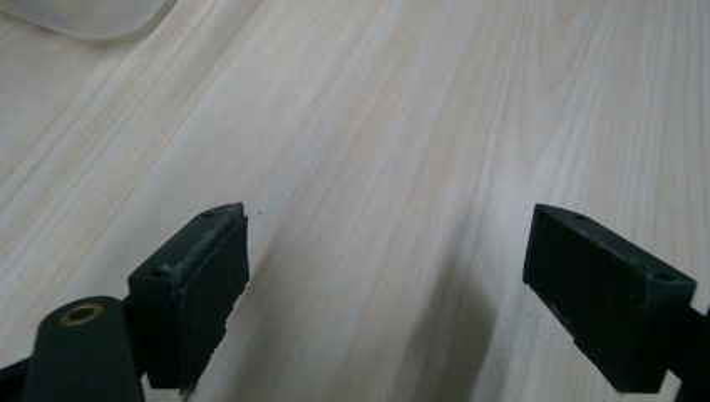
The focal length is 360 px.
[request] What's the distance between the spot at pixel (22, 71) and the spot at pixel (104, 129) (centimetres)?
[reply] ~4.0 centimetres.
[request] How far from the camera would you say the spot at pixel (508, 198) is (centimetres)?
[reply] ~12.7 centimetres.
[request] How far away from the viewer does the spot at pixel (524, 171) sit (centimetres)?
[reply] ~13.1 centimetres.
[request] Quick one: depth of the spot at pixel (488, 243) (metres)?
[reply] ~0.119 metres.
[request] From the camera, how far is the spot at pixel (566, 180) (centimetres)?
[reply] ~13.1 centimetres.
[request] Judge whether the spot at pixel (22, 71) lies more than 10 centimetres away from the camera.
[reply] Yes.
